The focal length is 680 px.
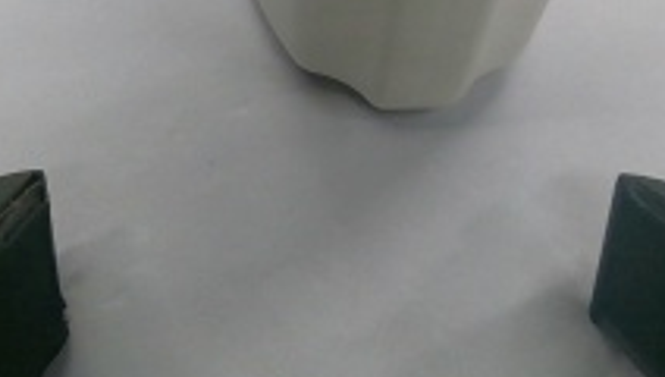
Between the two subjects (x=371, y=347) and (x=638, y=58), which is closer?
(x=371, y=347)

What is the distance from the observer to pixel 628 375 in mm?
103

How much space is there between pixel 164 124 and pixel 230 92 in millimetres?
13

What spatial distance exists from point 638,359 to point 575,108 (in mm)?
51

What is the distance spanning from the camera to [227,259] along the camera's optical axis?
0.106 m

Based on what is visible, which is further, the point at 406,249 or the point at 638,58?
the point at 638,58

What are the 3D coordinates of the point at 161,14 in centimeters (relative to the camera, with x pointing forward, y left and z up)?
(12.8, 3.2, 3.3)

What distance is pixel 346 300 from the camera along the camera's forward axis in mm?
105

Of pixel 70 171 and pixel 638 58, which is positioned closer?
pixel 70 171

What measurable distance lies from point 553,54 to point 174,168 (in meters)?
0.073

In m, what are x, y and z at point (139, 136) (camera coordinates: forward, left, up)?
(0.115, 0.033, 0.009)

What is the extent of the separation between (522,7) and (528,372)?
0.183ft

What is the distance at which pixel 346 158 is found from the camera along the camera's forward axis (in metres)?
0.117

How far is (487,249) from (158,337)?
53mm

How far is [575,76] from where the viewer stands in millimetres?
129

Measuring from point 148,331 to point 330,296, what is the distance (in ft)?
0.092

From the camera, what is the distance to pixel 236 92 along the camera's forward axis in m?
0.121

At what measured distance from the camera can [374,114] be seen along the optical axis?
4.77 inches

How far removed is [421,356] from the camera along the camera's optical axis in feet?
0.333

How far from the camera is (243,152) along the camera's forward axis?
4.54 inches

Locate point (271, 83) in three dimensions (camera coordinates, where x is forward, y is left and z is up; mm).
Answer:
(122, 11, 19)
